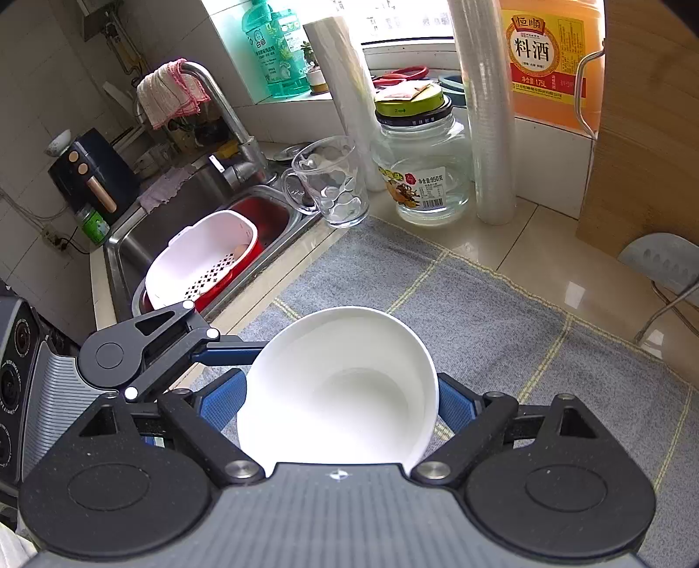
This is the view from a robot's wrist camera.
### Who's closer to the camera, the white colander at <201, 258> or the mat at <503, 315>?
The mat.

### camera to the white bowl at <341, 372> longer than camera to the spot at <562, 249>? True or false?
False.

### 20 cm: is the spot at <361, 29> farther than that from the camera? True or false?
True.

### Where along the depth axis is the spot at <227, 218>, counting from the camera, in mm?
Approximately 535 mm.

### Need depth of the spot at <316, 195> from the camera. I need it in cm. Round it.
Approximately 37 cm.

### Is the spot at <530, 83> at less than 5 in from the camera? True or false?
False.

